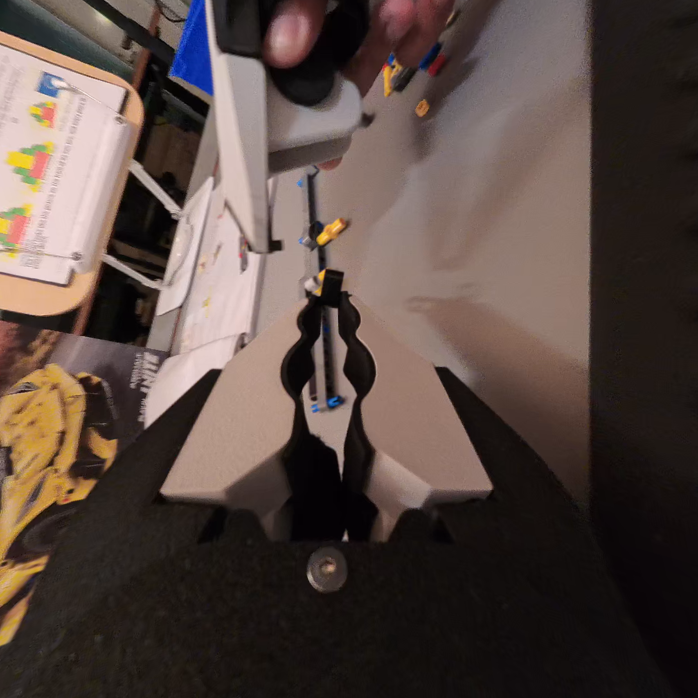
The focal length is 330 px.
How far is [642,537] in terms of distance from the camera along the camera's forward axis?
0.083 m

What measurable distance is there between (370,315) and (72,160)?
1.652ft

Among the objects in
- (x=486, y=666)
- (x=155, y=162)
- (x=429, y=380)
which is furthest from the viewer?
(x=155, y=162)

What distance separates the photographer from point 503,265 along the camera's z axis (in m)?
0.140

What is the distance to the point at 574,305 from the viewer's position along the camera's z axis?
0.118 m

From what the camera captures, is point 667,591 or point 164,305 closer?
point 667,591

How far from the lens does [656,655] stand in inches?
3.04

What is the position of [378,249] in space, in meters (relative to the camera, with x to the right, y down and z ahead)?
(0.017, -0.061, 0.199)

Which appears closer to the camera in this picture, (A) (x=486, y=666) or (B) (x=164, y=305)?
(A) (x=486, y=666)

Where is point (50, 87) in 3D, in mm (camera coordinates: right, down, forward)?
(-383, -336, 392)

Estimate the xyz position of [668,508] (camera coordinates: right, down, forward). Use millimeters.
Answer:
(72, 36, 79)

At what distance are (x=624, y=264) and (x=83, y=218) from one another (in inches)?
20.52

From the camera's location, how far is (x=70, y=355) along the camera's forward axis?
1.260 feet

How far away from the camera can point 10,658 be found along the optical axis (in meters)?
0.043

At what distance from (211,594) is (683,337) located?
112 millimetres

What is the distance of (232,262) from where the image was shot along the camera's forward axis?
0.361m

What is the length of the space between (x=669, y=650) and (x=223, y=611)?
0.309ft

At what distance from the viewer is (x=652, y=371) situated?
8.6 centimetres

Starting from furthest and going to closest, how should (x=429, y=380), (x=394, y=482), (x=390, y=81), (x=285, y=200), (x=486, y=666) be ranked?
(x=285, y=200)
(x=390, y=81)
(x=429, y=380)
(x=394, y=482)
(x=486, y=666)

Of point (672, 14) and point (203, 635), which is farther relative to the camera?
point (672, 14)

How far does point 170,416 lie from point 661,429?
0.387 feet

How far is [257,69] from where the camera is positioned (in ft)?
0.350

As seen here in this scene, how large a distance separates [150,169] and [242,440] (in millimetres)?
3308
